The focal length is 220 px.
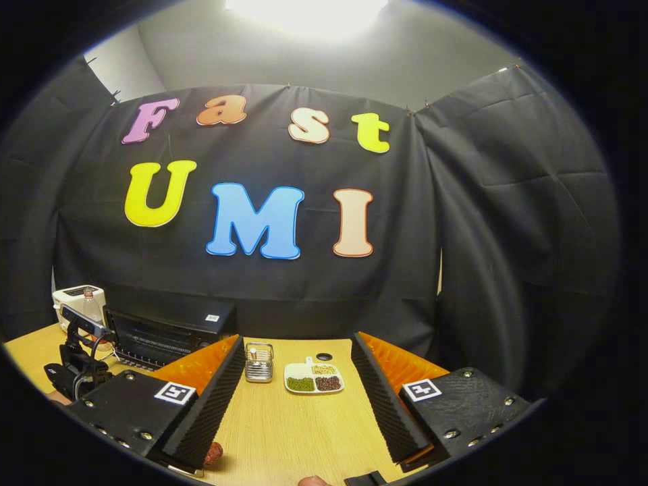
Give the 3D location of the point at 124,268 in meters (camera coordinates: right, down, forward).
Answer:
(-0.789, 0.112, 0.585)

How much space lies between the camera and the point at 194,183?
2.224ft

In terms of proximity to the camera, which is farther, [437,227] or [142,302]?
[437,227]

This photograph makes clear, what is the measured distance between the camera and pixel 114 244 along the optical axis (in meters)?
0.57

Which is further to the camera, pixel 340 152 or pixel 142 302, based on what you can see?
pixel 340 152

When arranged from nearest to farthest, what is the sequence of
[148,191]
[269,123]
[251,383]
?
[251,383] → [148,191] → [269,123]

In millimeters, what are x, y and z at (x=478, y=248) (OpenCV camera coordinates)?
(549, 16, 623)

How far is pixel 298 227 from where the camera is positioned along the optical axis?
0.76 meters

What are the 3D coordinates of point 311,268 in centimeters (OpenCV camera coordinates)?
(-4.3, 10.2, 76.0)

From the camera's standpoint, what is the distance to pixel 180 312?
429mm

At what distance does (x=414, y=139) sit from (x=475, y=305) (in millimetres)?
858

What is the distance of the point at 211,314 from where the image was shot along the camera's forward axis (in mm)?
466

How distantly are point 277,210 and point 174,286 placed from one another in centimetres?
50.3

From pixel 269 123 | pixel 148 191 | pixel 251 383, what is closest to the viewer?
pixel 251 383

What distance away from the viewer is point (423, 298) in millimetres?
782

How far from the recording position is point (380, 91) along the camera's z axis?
3.172 feet

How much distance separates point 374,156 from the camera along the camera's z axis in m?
0.86

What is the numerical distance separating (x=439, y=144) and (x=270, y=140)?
0.75m

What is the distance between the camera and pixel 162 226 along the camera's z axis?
0.64 metres

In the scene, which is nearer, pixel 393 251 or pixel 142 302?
pixel 142 302

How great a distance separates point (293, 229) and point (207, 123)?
0.66 metres

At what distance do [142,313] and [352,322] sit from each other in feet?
2.30

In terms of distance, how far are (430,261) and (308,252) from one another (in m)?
0.49
